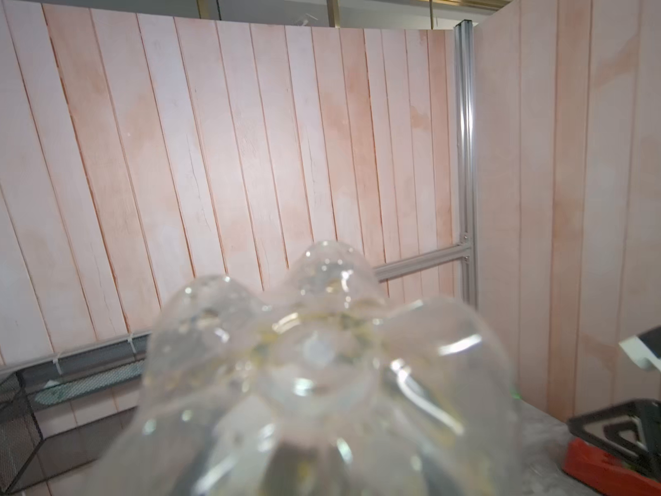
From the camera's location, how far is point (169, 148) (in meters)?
0.54

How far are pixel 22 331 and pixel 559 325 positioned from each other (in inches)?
44.72

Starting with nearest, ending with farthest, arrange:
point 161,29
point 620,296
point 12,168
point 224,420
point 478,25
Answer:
point 224,420
point 12,168
point 161,29
point 620,296
point 478,25

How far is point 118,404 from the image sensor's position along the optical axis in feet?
1.75

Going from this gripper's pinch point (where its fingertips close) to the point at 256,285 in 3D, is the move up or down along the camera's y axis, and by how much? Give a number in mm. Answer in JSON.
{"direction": "down", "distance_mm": 30}

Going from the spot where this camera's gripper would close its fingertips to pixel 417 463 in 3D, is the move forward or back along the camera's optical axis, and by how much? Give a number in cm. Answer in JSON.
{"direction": "back", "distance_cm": 2.7}

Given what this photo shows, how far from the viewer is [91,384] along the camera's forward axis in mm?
395

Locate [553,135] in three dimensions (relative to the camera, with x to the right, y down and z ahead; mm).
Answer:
(495, -234, 654)

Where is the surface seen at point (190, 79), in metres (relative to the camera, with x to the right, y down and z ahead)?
(-0.281, -0.314, 0.548)

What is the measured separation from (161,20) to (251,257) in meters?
0.46

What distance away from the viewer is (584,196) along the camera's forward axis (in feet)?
2.06

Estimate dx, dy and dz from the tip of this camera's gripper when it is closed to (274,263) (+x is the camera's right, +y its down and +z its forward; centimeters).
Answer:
(-13.1, -1.8, 56.2)

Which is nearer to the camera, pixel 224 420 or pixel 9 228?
pixel 224 420

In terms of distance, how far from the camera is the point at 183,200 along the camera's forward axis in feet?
1.84

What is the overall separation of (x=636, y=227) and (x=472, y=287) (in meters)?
0.38

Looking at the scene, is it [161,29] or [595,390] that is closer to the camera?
[161,29]

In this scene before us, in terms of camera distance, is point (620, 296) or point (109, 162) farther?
point (620, 296)

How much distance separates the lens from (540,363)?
76.8 cm

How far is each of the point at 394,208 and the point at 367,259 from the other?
0.15 metres

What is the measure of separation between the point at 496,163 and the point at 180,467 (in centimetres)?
88.8

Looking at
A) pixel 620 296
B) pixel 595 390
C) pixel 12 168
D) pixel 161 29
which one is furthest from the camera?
pixel 595 390

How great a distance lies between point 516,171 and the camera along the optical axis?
734 mm

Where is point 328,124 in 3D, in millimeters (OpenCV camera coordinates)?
(-8, -278, 678)

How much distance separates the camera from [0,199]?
43.4 cm

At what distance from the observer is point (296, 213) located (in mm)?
666

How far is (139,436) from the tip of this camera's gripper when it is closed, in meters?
0.06

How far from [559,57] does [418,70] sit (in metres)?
0.29
